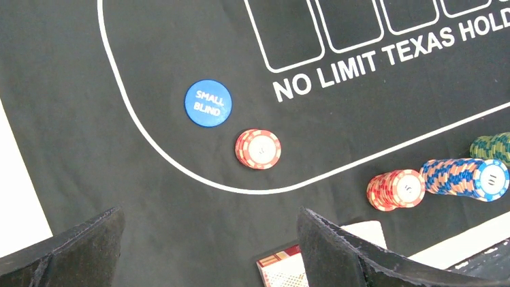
To grasp the blue button located at (207, 102), what opening width is needed in cm? A rough figure will do.
=> About 5cm, judging by the image.
What is the distance between the camera and the blue button located at (207, 102) in cm? A rough figure will do.
=> Approximately 30cm.
